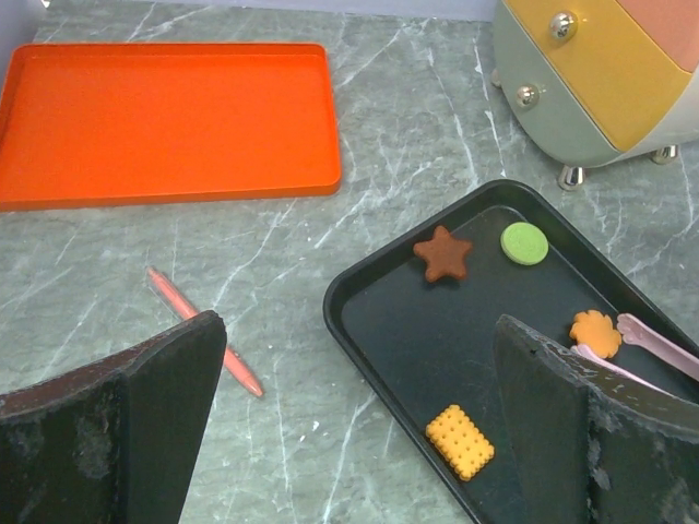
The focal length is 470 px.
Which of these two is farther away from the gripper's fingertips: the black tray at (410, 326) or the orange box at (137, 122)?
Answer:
The orange box.
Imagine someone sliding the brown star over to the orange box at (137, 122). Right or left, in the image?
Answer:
Left.
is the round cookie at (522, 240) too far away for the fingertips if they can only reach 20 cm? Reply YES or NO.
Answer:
YES.
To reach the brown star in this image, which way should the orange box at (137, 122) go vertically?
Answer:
Down.
